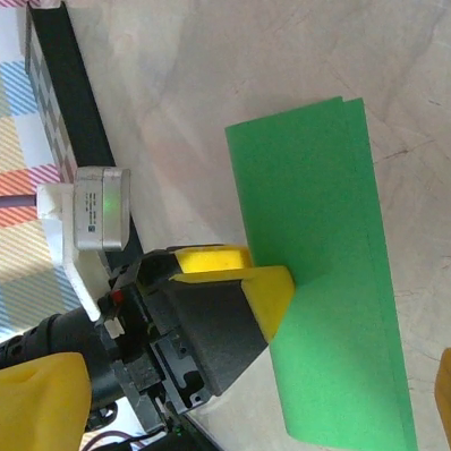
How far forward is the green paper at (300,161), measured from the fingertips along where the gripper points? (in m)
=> 0.149
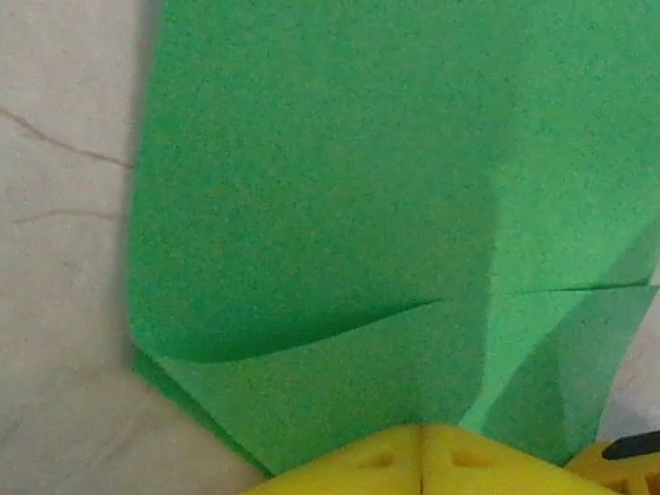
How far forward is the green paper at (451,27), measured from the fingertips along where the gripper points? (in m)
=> 0.010
